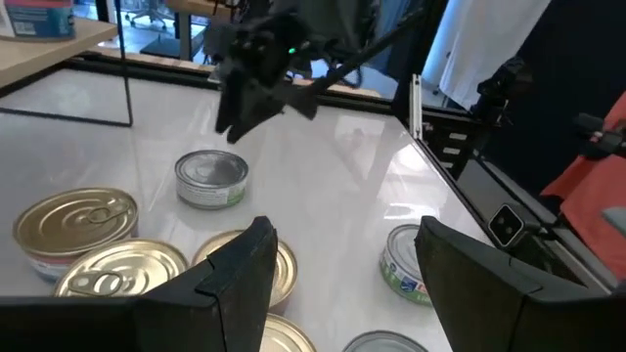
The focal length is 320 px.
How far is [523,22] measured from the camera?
2.387 meters

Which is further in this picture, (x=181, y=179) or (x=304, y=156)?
(x=304, y=156)

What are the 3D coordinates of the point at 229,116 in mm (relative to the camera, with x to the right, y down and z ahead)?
(-113, -81, 412)

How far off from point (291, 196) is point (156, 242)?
0.197 m

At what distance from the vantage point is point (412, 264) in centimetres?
31.5

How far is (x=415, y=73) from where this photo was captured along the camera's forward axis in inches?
28.08

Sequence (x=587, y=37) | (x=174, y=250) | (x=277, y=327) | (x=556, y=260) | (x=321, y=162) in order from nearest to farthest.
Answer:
(x=277, y=327), (x=174, y=250), (x=556, y=260), (x=321, y=162), (x=587, y=37)

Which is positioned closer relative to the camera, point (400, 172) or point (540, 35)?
point (400, 172)

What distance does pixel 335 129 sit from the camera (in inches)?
25.09

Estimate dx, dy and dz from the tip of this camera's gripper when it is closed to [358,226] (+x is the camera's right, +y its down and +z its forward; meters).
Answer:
(0.043, 0.040, 0.292)

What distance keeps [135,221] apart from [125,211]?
0.017 m

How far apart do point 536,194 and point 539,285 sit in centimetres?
269.8

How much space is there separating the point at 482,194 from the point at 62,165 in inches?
96.71

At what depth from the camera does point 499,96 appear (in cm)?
76.8

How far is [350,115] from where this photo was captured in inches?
28.24

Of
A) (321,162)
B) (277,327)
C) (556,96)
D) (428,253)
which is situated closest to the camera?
(428,253)

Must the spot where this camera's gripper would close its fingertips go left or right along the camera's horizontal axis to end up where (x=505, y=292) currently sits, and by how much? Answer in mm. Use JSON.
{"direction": "right", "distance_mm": 27}

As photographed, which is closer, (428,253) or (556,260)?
(428,253)

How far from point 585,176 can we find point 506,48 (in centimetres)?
126.2

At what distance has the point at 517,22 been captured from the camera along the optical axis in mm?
2434

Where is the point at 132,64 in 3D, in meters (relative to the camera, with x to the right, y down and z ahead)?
(-0.399, -0.251, 0.681)

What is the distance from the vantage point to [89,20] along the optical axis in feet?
1.332

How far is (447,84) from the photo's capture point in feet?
10.656

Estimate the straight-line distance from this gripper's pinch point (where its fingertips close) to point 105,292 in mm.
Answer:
200

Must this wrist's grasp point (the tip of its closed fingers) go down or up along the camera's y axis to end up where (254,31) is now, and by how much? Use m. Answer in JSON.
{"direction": "up", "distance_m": 0.178}

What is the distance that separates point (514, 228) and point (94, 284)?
439 mm

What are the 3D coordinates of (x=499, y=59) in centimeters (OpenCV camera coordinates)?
(152.3, -100.1, 261.1)
